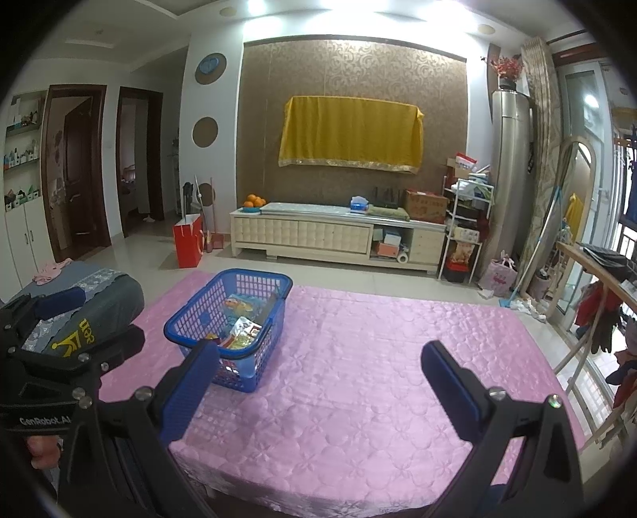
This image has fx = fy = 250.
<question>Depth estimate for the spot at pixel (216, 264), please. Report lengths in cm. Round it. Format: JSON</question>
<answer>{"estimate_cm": 183}</answer>
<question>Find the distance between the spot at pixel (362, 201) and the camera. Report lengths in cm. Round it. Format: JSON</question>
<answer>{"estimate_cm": 178}</answer>
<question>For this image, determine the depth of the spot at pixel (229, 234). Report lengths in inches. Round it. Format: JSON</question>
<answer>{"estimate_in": 90}</answer>
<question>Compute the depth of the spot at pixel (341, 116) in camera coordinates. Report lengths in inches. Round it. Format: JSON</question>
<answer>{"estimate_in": 66}</answer>
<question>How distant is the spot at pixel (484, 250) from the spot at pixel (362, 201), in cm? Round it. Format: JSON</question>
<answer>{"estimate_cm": 108}</answer>
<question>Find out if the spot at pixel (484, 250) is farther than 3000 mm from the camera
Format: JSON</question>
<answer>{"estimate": false}</answer>
